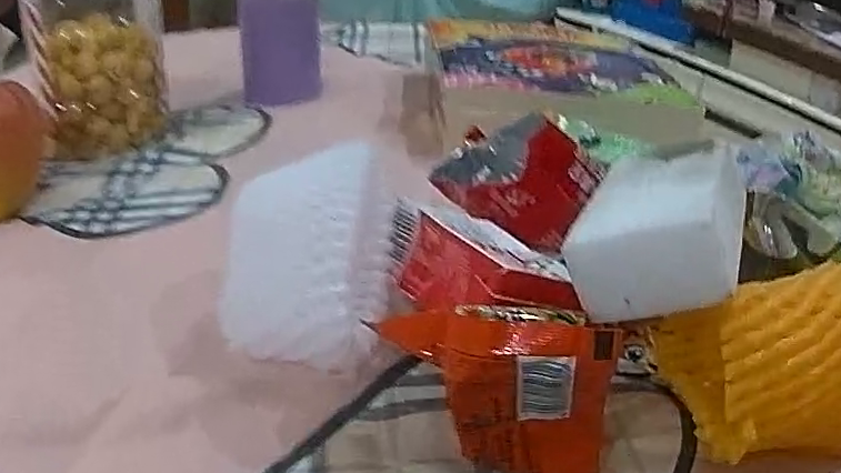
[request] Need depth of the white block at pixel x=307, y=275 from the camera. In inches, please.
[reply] 9in
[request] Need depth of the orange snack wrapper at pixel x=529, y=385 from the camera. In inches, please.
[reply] 7in
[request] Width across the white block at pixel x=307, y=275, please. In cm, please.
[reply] 6cm
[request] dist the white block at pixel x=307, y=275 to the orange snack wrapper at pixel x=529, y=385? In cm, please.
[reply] 8cm
